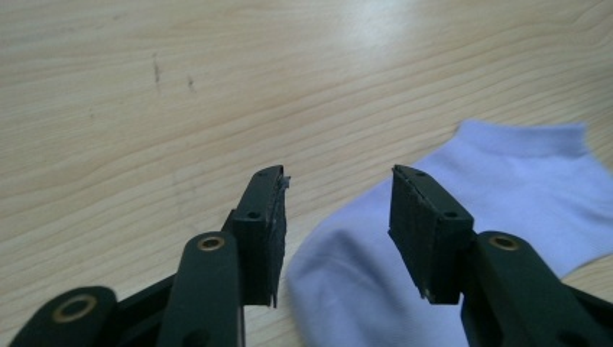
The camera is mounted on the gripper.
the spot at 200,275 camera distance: 6 cm
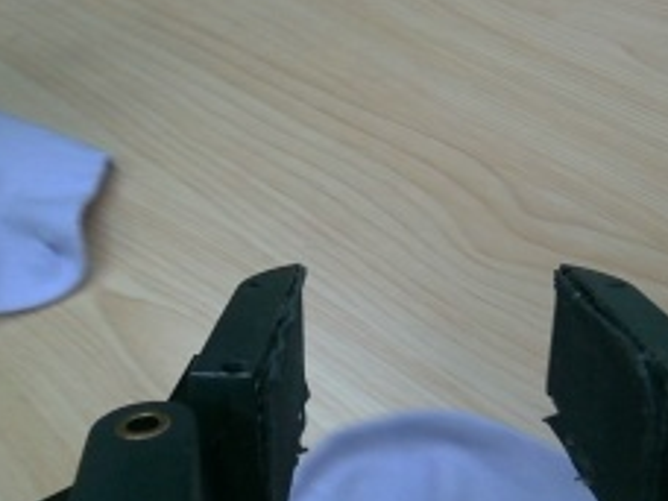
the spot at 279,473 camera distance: 8 cm
